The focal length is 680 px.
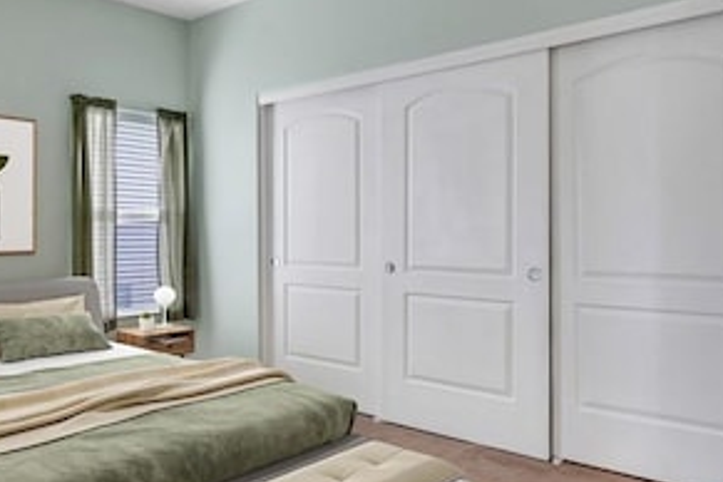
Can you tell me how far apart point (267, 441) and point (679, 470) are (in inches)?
84.5

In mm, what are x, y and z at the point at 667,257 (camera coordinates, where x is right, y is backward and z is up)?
(1389, -3689, -72)

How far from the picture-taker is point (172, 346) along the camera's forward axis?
182 inches

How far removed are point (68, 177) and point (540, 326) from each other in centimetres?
313

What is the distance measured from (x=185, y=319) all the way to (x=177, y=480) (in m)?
3.24

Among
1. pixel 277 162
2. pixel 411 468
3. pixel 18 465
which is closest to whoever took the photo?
pixel 18 465

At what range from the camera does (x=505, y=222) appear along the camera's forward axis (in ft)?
13.5

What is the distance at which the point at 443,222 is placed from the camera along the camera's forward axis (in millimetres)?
4306

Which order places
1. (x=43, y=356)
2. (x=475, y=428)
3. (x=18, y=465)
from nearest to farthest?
(x=18, y=465)
(x=43, y=356)
(x=475, y=428)

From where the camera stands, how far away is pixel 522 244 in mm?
4036

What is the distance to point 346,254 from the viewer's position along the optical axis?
4.72 meters

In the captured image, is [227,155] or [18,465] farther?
[227,155]

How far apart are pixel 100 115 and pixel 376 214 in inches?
82.0

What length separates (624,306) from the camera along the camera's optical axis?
3.80m

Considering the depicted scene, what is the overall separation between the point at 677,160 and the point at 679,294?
2.09 ft

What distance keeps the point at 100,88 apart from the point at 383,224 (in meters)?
2.27

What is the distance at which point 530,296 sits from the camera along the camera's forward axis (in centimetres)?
403

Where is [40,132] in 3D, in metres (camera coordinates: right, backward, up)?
(-2.19, -4.26, 0.74)

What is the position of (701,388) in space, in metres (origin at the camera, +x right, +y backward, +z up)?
(1.50, -3.63, -0.68)

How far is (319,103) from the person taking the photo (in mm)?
4819

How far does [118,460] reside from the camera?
6.84 ft
